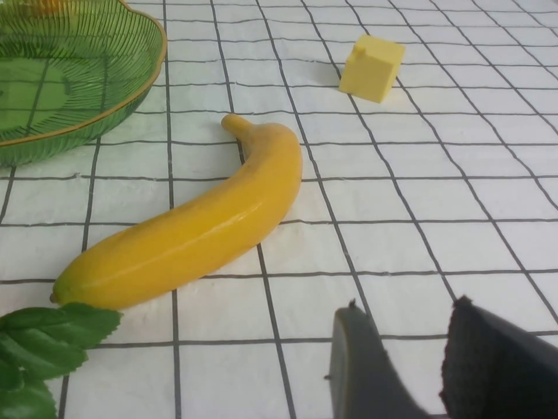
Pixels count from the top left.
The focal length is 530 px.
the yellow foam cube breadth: 3.8 centimeters
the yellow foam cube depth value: 39.8 centimeters
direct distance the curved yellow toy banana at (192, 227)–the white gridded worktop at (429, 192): 17.3 centimeters
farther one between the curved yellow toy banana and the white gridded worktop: The white gridded worktop
